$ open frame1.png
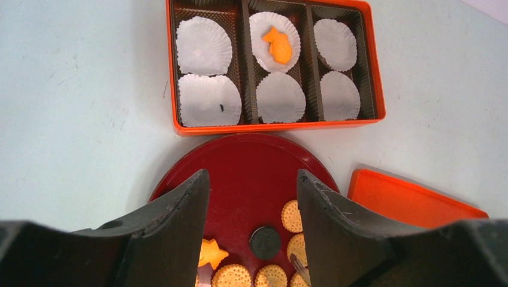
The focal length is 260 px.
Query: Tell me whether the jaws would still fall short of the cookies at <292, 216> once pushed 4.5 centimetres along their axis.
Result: yes
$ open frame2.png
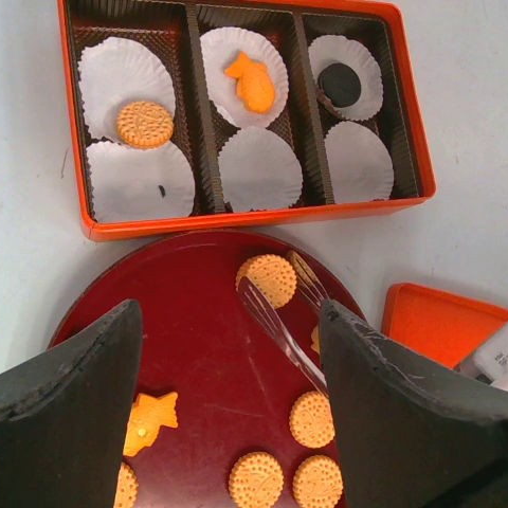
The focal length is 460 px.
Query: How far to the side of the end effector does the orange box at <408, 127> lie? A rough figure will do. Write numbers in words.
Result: right: seventeen centimetres
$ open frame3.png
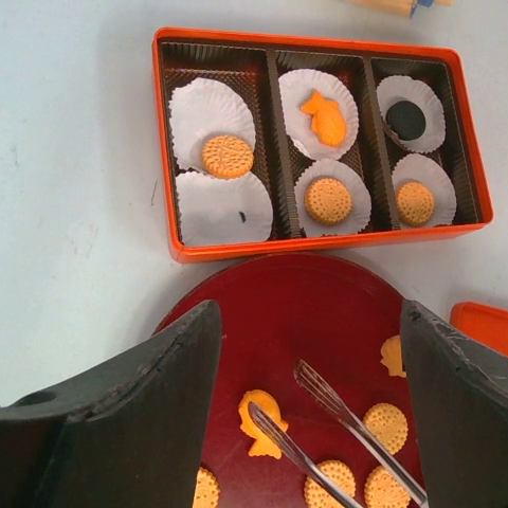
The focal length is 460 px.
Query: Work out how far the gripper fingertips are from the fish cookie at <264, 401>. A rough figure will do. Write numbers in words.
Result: twenty-eight centimetres
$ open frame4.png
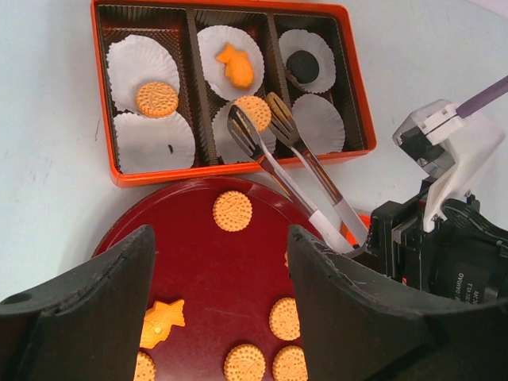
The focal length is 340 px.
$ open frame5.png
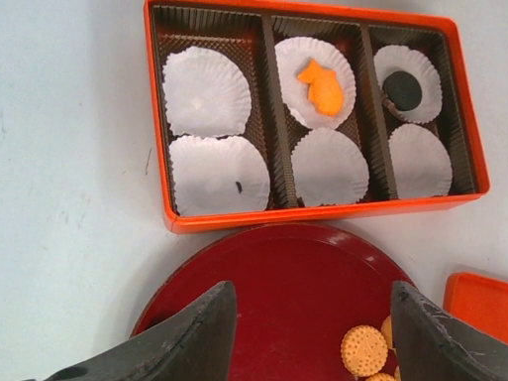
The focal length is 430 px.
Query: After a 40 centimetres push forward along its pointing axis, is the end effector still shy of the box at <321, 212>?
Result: no
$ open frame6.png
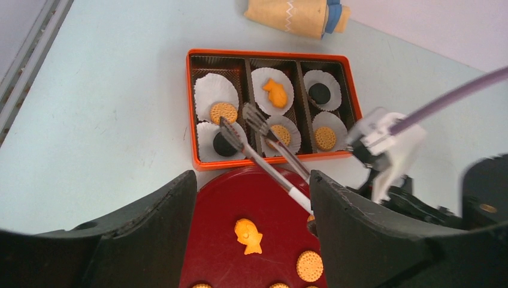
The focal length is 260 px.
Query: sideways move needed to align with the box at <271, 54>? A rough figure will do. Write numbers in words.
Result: right: three centimetres
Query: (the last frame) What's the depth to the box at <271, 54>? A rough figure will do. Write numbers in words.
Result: forty-eight centimetres
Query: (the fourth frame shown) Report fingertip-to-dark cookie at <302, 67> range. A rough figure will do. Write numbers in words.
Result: thirty-eight centimetres
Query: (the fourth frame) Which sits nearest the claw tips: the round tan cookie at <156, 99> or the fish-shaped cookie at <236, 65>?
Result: the round tan cookie
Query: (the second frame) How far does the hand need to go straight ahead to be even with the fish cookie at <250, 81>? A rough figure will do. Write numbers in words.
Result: thirty-two centimetres
